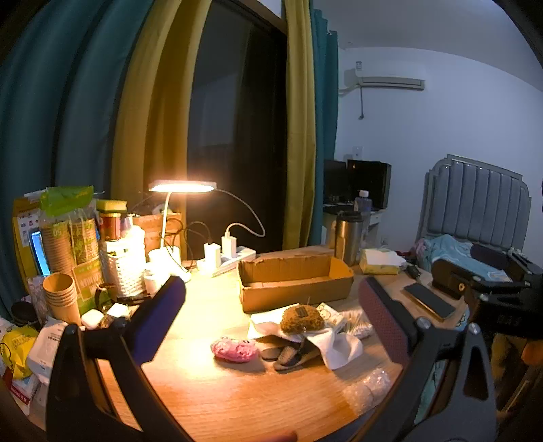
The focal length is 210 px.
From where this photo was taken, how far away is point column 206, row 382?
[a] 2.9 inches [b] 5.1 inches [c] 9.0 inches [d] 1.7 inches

[c] 9.0 inches

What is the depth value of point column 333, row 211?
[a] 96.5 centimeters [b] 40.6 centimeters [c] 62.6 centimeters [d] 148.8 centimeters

[d] 148.8 centimeters

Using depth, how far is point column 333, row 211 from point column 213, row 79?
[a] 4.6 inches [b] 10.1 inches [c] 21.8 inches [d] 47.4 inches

[d] 47.4 inches

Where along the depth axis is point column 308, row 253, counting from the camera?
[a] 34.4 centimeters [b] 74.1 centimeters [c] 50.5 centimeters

[b] 74.1 centimeters

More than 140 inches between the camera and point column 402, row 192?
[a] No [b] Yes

[a] No

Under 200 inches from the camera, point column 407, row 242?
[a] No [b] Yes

[b] Yes

